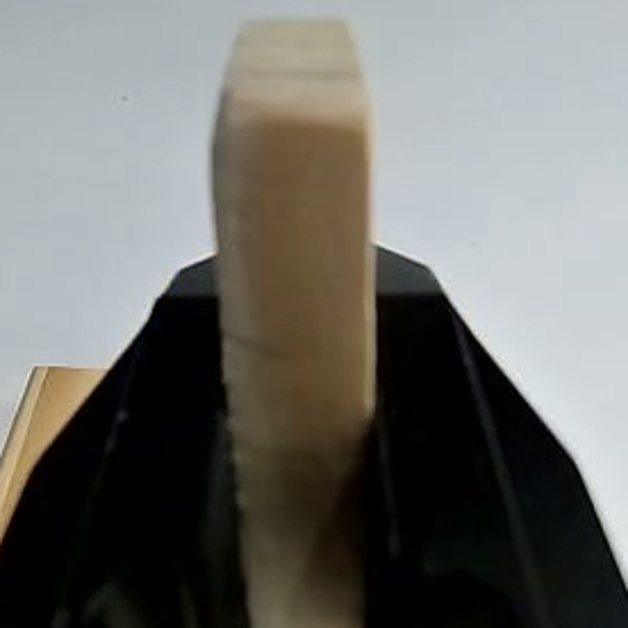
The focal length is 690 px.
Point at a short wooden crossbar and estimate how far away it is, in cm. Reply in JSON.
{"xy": [290, 187], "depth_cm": 5.7}
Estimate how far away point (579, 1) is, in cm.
32.6
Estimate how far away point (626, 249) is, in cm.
21.1
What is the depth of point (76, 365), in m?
0.200
